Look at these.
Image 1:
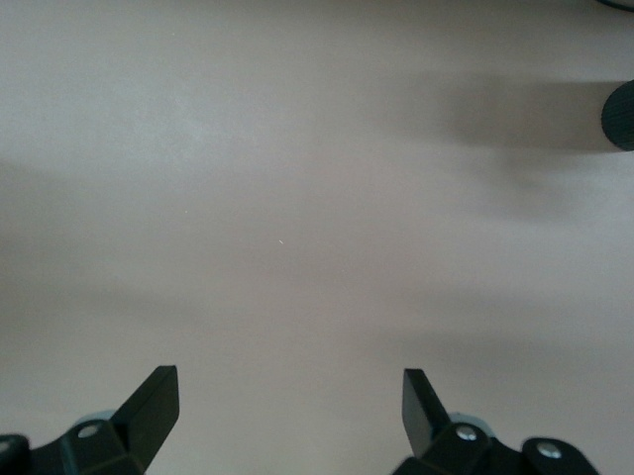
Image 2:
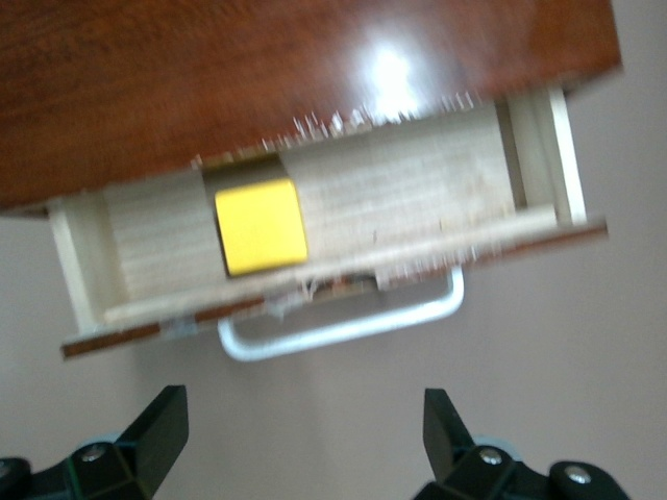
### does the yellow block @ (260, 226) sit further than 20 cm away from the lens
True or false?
True.

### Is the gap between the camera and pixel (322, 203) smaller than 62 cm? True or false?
True.

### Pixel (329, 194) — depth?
30 cm.

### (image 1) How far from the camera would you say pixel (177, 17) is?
55 cm.

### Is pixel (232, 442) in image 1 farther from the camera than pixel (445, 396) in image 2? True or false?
True.

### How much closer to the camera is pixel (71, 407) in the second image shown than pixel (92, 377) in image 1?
20 cm.

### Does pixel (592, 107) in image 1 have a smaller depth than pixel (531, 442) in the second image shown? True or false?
False.

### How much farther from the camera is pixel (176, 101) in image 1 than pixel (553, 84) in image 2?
34 cm.

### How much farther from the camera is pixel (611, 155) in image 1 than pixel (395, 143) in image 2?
24 cm.

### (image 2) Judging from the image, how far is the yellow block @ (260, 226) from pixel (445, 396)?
16 cm.

